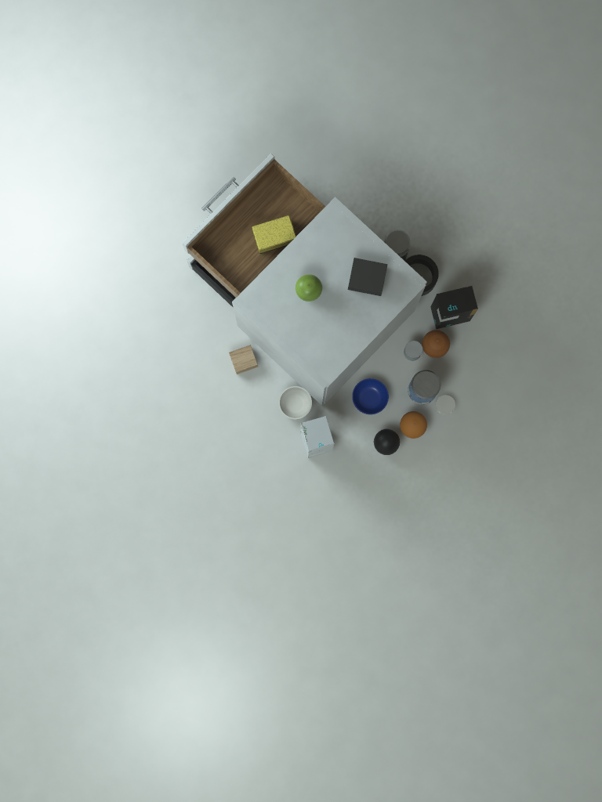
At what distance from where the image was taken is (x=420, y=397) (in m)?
3.400

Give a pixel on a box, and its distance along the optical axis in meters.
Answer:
(454, 307), 3.375 meters

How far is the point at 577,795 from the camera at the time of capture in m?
3.377

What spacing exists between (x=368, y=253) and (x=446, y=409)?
494 millimetres

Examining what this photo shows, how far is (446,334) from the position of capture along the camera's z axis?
137.13 inches

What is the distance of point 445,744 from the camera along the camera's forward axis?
339.2cm

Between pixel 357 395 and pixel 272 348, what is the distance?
28.6 centimetres

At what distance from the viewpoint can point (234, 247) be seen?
3.341 metres

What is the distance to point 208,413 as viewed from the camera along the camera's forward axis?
3.501 meters

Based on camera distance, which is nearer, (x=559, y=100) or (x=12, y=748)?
(x=12, y=748)

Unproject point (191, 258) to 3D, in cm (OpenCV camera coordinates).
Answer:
(-27.7, -36.2, 345.8)

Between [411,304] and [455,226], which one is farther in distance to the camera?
[455,226]

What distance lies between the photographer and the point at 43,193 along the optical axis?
3.576m

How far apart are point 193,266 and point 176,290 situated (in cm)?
9.7

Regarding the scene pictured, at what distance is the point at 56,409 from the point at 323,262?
0.806m

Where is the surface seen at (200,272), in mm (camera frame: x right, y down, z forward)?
(-256, -326, 3473)

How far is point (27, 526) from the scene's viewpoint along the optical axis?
3460 mm
